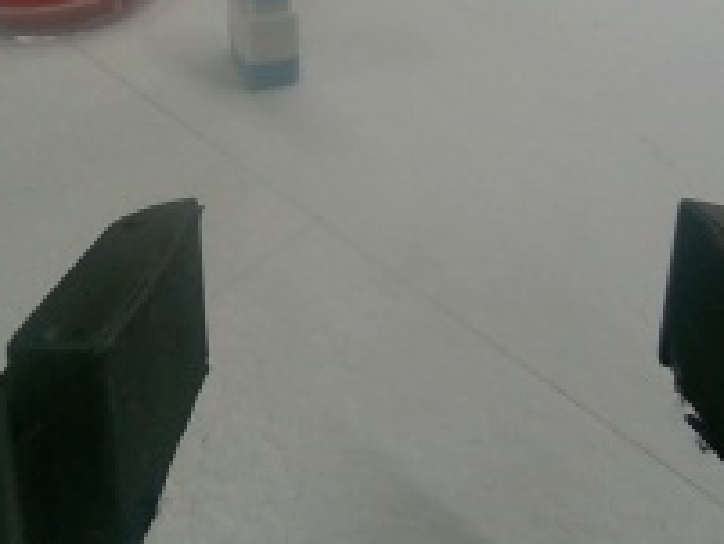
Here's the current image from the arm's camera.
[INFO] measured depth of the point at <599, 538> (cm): 14.7
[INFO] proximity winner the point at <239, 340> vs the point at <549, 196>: point at <239, 340>
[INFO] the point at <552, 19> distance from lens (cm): 25.7
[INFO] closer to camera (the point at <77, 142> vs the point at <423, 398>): point at <423, 398>
